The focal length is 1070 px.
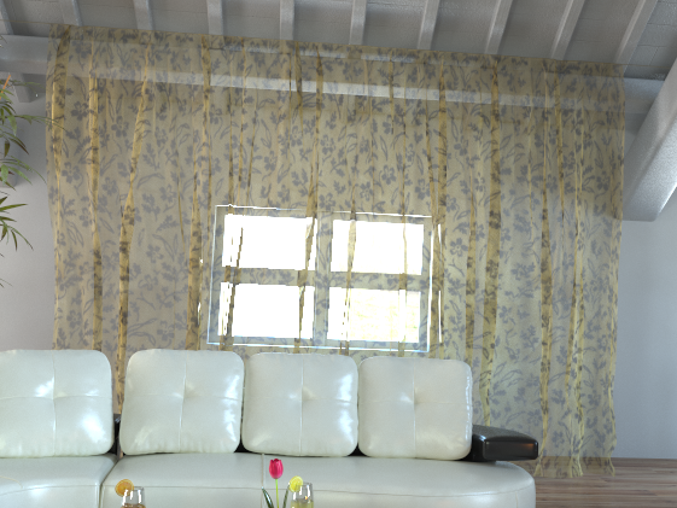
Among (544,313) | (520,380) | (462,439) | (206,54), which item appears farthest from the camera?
(206,54)

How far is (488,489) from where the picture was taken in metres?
4.05

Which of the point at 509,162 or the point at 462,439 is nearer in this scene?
the point at 462,439

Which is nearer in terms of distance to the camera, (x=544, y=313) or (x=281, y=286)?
(x=281, y=286)

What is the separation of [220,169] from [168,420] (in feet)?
27.7

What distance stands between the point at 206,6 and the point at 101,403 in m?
2.87

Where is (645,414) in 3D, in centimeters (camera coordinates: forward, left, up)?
(737, -213, -112)

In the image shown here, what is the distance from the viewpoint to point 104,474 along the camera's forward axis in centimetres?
417

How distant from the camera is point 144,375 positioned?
14.8 ft

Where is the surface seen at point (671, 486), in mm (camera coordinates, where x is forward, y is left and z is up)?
(6267, -1967, -1377)

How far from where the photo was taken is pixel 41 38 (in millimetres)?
6635

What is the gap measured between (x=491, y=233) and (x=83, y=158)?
6.42 metres

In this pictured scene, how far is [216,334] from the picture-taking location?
12.0 metres

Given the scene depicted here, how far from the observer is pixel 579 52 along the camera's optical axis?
6.68 metres

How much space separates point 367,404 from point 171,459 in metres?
0.84

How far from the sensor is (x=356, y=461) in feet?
14.4

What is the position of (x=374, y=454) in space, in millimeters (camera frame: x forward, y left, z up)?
(4488, -153, -826)

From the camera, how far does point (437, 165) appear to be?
12.3 m

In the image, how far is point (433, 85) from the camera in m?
12.1

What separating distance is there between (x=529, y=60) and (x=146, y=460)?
356 inches

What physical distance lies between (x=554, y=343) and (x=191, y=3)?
262 inches

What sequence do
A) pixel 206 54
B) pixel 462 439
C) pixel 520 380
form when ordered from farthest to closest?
pixel 206 54, pixel 520 380, pixel 462 439

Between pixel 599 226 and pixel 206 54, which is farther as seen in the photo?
pixel 206 54
